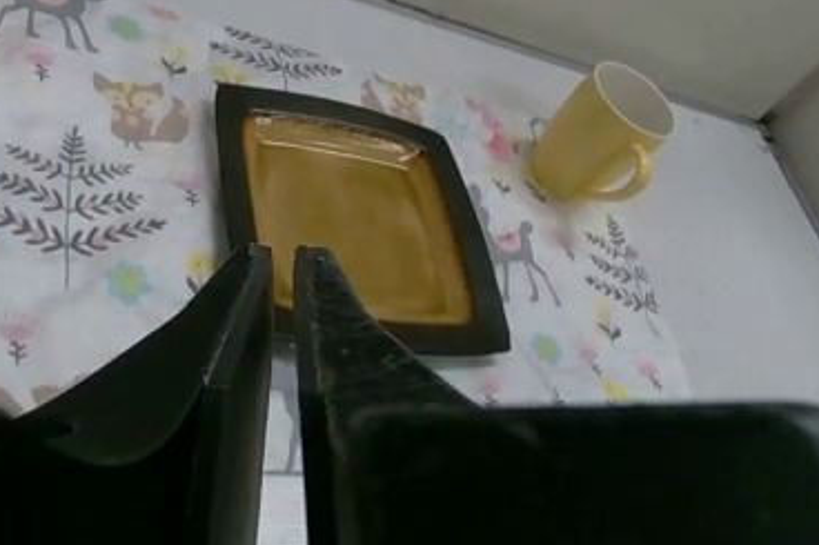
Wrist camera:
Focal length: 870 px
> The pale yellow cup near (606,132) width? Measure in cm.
8 cm.
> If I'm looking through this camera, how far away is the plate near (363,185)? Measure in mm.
626 mm.
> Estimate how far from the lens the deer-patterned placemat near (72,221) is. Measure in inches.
20 in.
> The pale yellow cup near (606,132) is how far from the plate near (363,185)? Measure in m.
0.20 m.
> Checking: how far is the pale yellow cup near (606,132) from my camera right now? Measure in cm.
67 cm.
